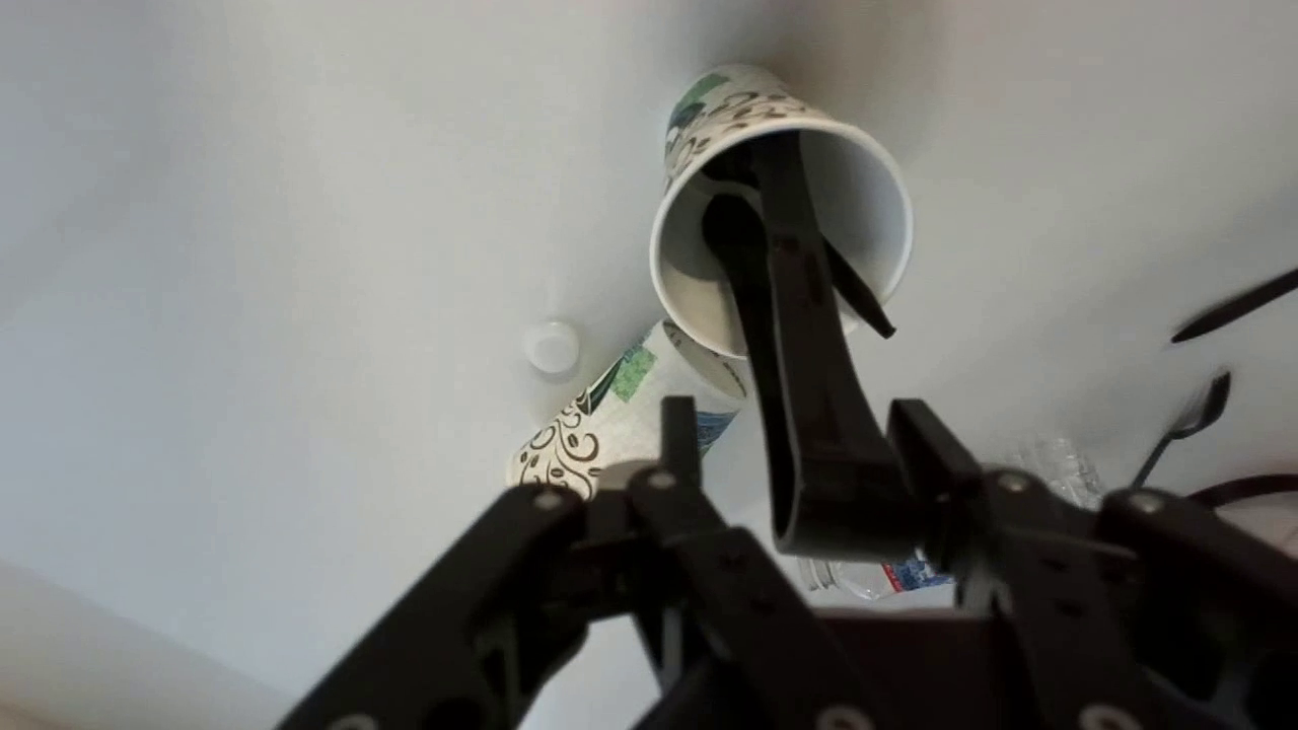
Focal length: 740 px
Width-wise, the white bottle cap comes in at 3.0 cm.
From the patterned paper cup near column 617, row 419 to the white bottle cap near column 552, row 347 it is 6.4 cm.
